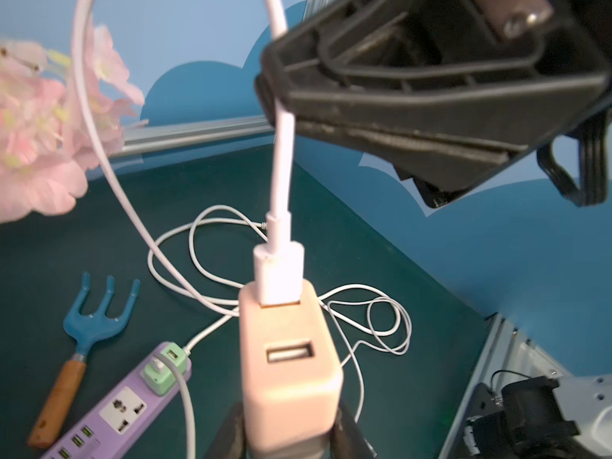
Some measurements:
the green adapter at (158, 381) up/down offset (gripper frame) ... 15.3 centimetres down
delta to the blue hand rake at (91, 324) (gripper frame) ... 24.8 centimetres to the left; 14.0 centimetres down; 20.3 centimetres forward
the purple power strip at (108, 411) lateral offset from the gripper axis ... 18.5 centimetres to the left
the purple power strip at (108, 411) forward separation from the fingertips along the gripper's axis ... 11.6 centimetres
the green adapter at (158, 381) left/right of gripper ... left
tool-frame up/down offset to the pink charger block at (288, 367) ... 3.0 centimetres up
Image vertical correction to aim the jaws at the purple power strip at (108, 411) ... down
